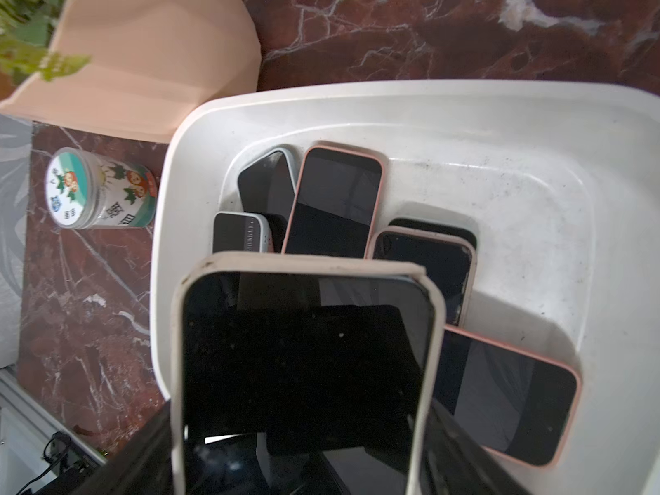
How distant is pixel <497, 479> from pixel <128, 456> in centimetres? Format: JSON Answer: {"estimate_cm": 8.4}
Tell me how far it is between pixel <437, 68> and pixel <559, 106>. [centimetres] Format: JSON Answer: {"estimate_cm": 11.2}
Okay, how far behind pixel <559, 106> does pixel <453, 21> sit in centimetres? Format: JSON Answer: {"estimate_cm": 7.6}
How far back from the lens is pixel <569, 32> in centimetres? Format: JSON Answer: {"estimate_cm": 22.3}
When you look at this picture and think about how far things are from the camera, which would you say is nearer, pixel <128, 456> or pixel <388, 53>? Format: JSON Answer: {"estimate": "pixel <128, 456>"}
For this image, determine the depth of pixel <497, 479>. [centimetres] Format: JSON Answer: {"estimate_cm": 6.5}
Range to pixel <437, 68> in centimetres? Format: JSON Answer: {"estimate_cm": 24.7}
